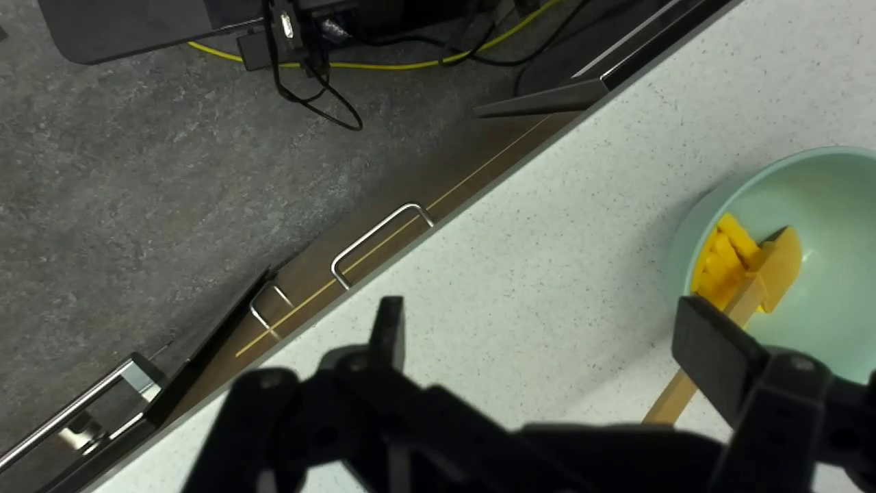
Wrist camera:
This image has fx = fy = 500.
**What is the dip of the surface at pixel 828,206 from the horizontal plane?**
55°.

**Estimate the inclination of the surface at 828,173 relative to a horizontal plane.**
71°.

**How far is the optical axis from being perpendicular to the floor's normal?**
74°.

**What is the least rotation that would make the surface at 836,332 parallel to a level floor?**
64°.

